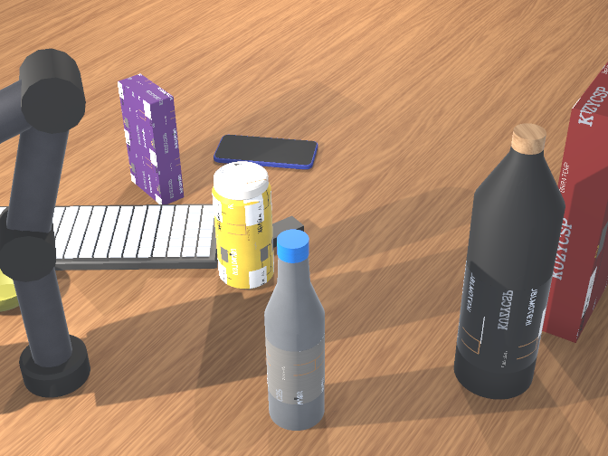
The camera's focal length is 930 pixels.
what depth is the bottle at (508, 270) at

Roughly 91.0 cm.

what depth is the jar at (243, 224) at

Roughly 110.2 cm.

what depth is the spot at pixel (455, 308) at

Roughly 113.5 cm.

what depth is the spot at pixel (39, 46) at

Roughly 174.2 cm.

